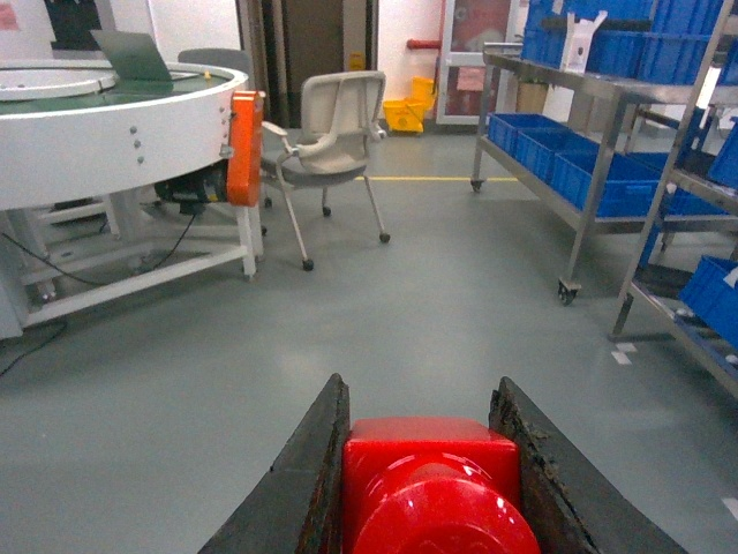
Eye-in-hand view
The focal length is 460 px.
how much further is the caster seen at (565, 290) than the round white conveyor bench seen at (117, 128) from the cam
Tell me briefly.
Looks like 0.64 metres.
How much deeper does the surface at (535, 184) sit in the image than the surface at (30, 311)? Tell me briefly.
Around 0.70 metres deeper.
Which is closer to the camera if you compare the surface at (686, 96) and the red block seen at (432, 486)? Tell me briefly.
Going with the red block seen at (432, 486).
